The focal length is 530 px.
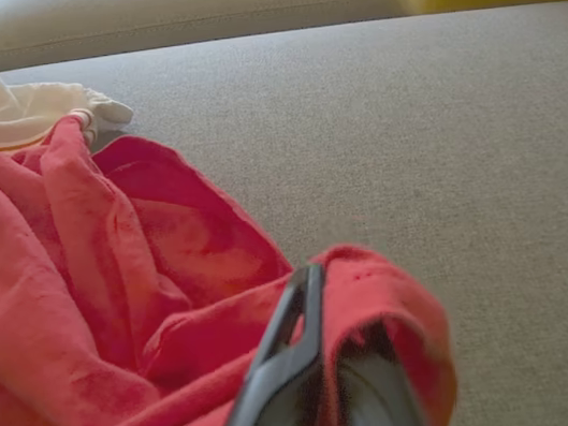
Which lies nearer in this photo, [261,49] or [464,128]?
[464,128]

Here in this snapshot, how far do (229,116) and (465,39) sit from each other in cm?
18.3

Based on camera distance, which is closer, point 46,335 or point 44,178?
point 46,335

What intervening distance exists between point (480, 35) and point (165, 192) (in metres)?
0.27

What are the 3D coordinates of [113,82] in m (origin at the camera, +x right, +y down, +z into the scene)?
(-0.122, -0.094, 0.389)

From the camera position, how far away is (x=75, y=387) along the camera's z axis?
14.3 cm

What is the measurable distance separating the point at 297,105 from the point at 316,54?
0.08 m

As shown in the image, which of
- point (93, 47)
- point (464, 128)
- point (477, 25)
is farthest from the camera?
point (93, 47)

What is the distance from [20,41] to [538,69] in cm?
55.7

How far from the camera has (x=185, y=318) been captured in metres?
0.15

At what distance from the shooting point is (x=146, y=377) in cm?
15.3

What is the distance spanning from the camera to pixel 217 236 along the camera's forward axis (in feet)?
0.66

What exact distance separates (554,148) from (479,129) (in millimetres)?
38

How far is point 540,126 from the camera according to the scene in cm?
26.8

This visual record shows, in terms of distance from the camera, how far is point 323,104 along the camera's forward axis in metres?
0.32

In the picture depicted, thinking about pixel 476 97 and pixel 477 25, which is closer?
pixel 476 97

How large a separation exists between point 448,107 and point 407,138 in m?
0.04

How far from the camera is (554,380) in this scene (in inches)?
6.35

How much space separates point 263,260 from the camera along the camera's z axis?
0.19 meters

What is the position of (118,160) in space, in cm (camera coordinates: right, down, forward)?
(-7.2, -2.3, 23.8)

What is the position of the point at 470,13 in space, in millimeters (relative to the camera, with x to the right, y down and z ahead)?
(151, -162, 417)

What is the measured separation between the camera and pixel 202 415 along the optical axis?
12.9 cm

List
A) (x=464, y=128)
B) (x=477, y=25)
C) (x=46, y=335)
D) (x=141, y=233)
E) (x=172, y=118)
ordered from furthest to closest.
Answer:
(x=477, y=25), (x=172, y=118), (x=464, y=128), (x=141, y=233), (x=46, y=335)
